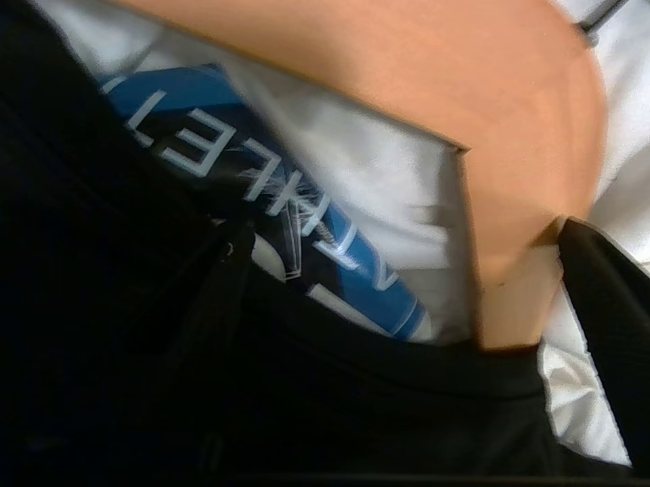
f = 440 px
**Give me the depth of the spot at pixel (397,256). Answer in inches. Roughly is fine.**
6 inches

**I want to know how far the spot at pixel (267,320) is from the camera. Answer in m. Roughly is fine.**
0.12 metres

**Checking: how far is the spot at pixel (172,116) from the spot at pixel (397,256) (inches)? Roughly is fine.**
3 inches

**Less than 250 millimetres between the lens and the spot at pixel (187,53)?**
yes

